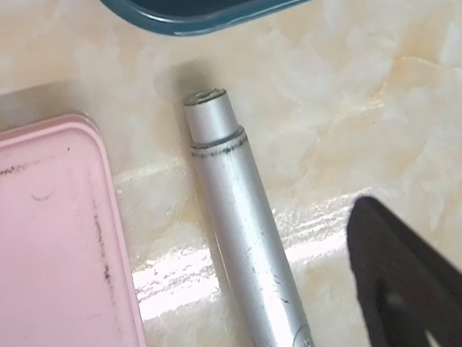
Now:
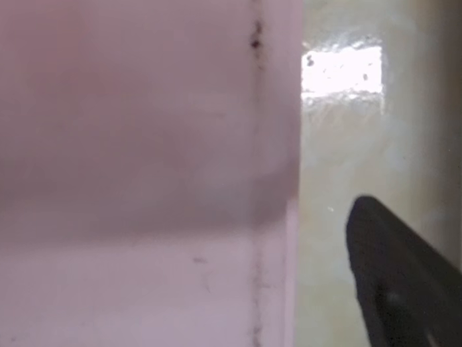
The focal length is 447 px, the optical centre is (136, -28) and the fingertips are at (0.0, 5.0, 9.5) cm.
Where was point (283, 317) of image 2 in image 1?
out of view
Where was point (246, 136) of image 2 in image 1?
[112, 322]
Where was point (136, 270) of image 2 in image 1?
out of view
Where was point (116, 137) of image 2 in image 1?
[52, 337]
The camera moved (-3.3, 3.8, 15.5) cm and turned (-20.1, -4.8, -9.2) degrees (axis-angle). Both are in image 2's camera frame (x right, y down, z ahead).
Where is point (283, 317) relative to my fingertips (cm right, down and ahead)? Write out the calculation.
Same point in image 1: out of view, so can't triangulate
Estimated depth: about 10.6 cm
Right of the camera: about 3.5 cm
Down from the camera: about 7.7 cm
Offset = (right, down, depth) - fingertips = (3.5, 7.7, 10.6) - (0.0, 5.0, 9.5) = (3.5, 2.7, 1.1) cm
If I closed now, would that point be between the fingertips? no
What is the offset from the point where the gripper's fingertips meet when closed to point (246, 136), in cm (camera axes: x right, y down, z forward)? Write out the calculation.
Same point in image 1: (112, 322)
Lens distortion: small
Corrected for the turn = (112, 322) rotated by (20.1, 4.8, 9.2) degrees = (116, 113)
Parallax in x = 116 - 246 = -130 px
Pixels from centre = 116 - 136 = -20 px
Depth = (focal length * move right - pixels from centre * move ahead) / parallax = (447 * (-3.3) - (-20) * 15.5) / (-130) = (-1475.1 - (-310)) / (-130) = -1165.1 / (-130) = 9.0 cm
Right of the camera: about 2.2 cm
Down from the camera: about 3.1 cm
Offset = (right, down, depth) - fingertips = (2.2, 3.1, 9.0) - (0.0, 5.0, 9.5) = (2.2, -1.9, -0.5) cm
If I closed now, would that point be between the fingertips? no
